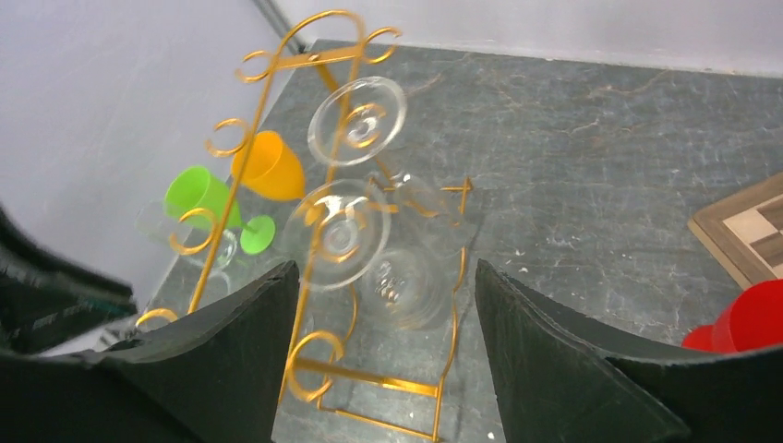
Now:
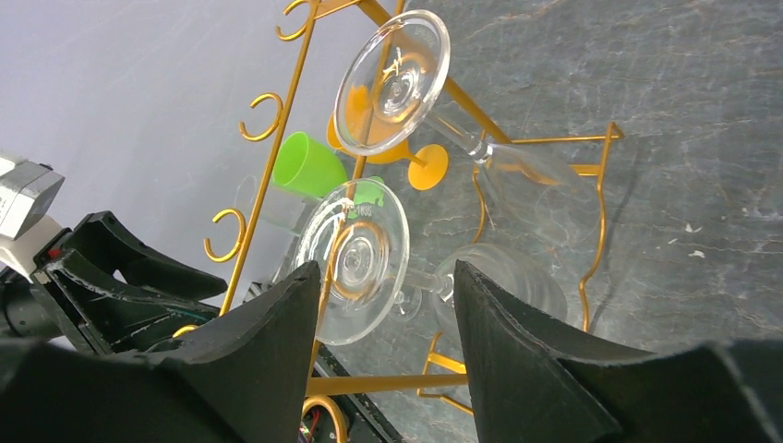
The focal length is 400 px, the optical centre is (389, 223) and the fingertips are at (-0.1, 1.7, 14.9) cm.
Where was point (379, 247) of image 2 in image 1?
[360, 225]
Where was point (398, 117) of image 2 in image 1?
[361, 144]
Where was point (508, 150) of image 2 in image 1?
[417, 180]
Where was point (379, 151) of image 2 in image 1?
[349, 165]
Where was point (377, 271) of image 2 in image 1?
[360, 239]
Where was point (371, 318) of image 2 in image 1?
[348, 276]
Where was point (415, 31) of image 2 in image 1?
[376, 90]
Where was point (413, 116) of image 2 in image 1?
[374, 145]
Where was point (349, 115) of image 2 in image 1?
[323, 137]
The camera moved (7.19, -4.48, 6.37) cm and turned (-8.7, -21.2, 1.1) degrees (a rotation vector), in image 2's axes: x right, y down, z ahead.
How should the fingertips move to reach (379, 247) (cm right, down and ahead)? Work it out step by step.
Match in image 1: (360, 225)
Lens distortion: small
Without the rotation = (360, 225) rotated by (8.7, 21.2, -1.1) degrees = (512, 161)
Parallax in x = 512 - 379 = 133 px
Pixels from centre = 512 - 389 = 123 px
Depth = (focal length · move right - pixels from centre · move ahead) / parallax = (400 · 7.19 - 123 · 6.37) / 133 = (2876 - 783.51) / 133 = 2092.49 / 133 = 15.7 cm
Right of the camera = (x - centre x) · depth / focal length = (379 - 389) · 15.7 / 400 = -0.4 cm
Down from the camera = (y - centre y) · depth / focal length = (247 - 223) · 15.7 / 400 = 0.9 cm
Offset = (right, down, depth) - fingertips = (-0.4, 0.9, 15.7) - (-0.1, 1.7, 14.9) = (-0.3, -0.8, 0.8) cm
Would the fingertips close on that exact spot? maybe
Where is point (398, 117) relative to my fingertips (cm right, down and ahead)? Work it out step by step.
Match in image 1: (361, 144)
Lens distortion: small
Without the rotation = (361, 144) rotated by (8.7, 21.2, -1.1) degrees = (513, 72)
Parallax in x = 513 - 398 = 115 px
Pixels from centre = 513 - 389 = 124 px
Depth = (focal length · move right - pixels from centre · move ahead) / parallax = (400 · 7.19 - 124 · 6.37) / 115 = (2876 - 789.88) / 115 = 2086.12 / 115 = 18.1 cm
Right of the camera = (x - centre x) · depth / focal length = (398 - 389) · 18.1 / 400 = 0.4 cm
Down from the camera = (y - centre y) · depth / focal length = (117 - 223) · 18.1 / 400 = -4.8 cm
Offset = (right, down, depth) - fingertips = (0.4, -4.8, 18.1) - (-0.1, 1.7, 14.9) = (0.5, -6.5, 3.2) cm
Would the fingertips close on that exact spot? no
